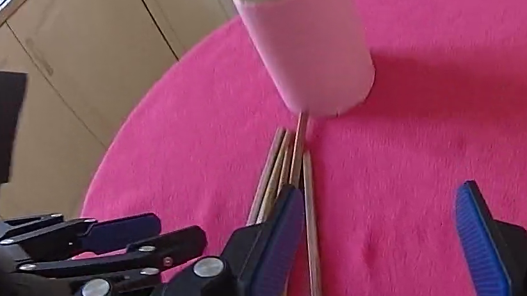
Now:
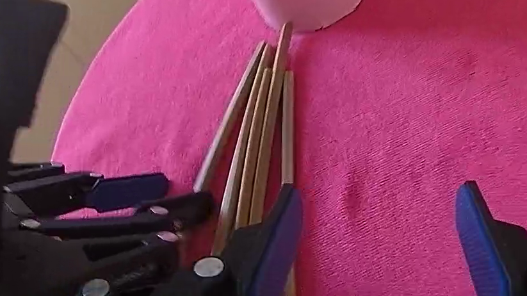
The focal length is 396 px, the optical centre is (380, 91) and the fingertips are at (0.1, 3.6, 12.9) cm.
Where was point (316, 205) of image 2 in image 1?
[339, 260]
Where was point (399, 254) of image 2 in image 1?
[411, 295]
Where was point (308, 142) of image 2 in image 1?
[328, 211]
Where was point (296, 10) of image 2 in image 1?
[316, 99]
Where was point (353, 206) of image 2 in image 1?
[370, 260]
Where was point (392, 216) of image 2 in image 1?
[403, 266]
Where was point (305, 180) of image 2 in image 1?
[328, 242]
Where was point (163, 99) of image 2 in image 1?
[195, 171]
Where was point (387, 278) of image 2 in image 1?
out of view
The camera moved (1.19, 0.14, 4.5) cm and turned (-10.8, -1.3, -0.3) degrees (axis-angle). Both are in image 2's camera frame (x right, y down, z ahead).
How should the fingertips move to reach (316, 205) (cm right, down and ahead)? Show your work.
In image 1: (339, 260)
Lens distortion: large, but it has little effect on this depth
Corrected for the turn = (339, 260) rotated by (10.8, 1.3, 0.3) degrees = (350, 177)
Disparity in x = 350 - 316 = 34 px
Pixels from centre = 350 - 380 = -30 px
Depth = (focal length × move right - pixels from centre × move ahead) / disparity = (396 × 1.19 - (-30) × 4.5) / 34 = (471.24 - (-135)) / 34 = 606.24 / 34 = 17.8 cm
Right of the camera ≈ -3.0 cm
Down from the camera ≈ 5.3 cm
Offset = (right, down, depth) - fingertips = (-3.0, 5.3, 17.8) - (0.1, 3.6, 12.9) = (-3.1, 1.7, 4.9) cm
If I closed now, would that point be between the fingertips? no
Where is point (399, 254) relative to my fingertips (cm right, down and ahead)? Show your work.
In image 1: (411, 295)
Lens distortion: too large to triangulate
Depth ≈ 15.9 cm
Right of the camera ≈ 0.8 cm
Down from the camera ≈ 7.0 cm
Offset = (right, down, depth) - fingertips = (0.8, 7.0, 15.9) - (0.1, 3.6, 12.9) = (0.7, 3.4, 3.0) cm
If I closed now, would that point be between the fingertips? no
